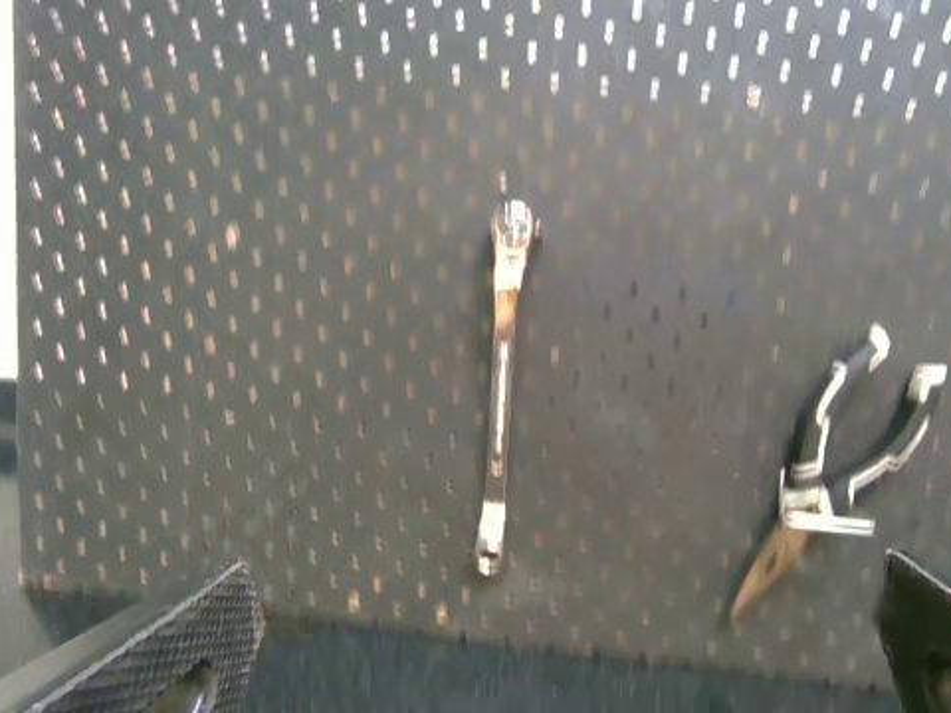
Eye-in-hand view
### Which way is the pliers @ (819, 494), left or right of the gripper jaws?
right

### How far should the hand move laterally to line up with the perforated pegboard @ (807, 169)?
4.4 in right

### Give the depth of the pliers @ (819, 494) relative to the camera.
13.2 in

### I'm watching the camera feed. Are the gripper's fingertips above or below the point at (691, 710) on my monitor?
above

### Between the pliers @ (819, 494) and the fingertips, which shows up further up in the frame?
the pliers @ (819, 494)

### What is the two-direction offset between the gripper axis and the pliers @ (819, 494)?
5.0 in right; 5.5 in down

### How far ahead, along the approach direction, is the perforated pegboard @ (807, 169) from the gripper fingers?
10.7 in

